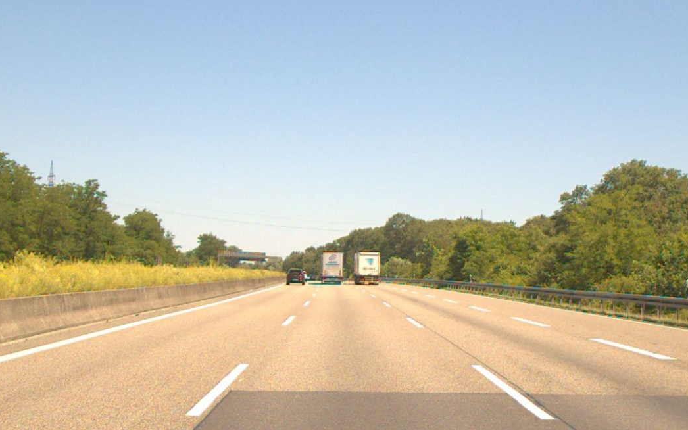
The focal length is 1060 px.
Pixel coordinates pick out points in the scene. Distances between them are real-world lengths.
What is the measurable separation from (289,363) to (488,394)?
192 inches

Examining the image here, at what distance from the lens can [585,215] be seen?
55.2 metres

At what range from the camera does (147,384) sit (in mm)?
13924

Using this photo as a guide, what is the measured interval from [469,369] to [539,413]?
4.91 m

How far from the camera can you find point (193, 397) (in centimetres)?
1248

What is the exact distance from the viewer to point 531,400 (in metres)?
12.5

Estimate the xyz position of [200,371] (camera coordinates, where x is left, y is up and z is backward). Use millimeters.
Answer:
(2118, -2207, -15690)

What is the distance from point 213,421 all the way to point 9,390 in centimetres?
382

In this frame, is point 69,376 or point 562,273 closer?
point 69,376

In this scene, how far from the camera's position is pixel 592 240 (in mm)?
54625

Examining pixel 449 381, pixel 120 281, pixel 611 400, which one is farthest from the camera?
pixel 120 281

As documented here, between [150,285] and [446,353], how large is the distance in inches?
878

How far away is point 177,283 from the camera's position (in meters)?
46.7

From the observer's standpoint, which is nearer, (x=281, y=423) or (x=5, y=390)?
(x=281, y=423)

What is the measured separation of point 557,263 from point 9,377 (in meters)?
44.3

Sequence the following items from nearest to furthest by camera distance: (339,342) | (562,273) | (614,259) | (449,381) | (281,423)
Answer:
(281,423) → (449,381) → (339,342) → (614,259) → (562,273)

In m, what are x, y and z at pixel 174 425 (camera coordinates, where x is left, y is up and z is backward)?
(1.67, -1.98, -10.47)

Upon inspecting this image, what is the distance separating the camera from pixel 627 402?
12.3 meters

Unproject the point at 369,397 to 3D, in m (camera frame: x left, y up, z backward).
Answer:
(-0.31, -2.08, -12.61)

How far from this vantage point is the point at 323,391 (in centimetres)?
1317

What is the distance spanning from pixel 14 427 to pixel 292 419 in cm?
267

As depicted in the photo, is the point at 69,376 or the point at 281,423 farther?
the point at 69,376

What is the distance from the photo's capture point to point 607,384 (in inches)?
571
